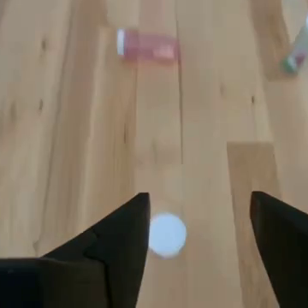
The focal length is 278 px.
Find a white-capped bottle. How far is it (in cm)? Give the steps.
Pixel: (168, 233)
Edges: (168, 212), (168, 257)
Size in pixels = 257 - 212 = 45 px
Actual size ≈ 2.8 cm
Distance from the camera = focal length × actual size / size in pixels = 278 × 2.8 / 45 = 17.3 cm
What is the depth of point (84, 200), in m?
0.24
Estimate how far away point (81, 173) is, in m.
0.25
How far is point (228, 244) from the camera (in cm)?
23.3
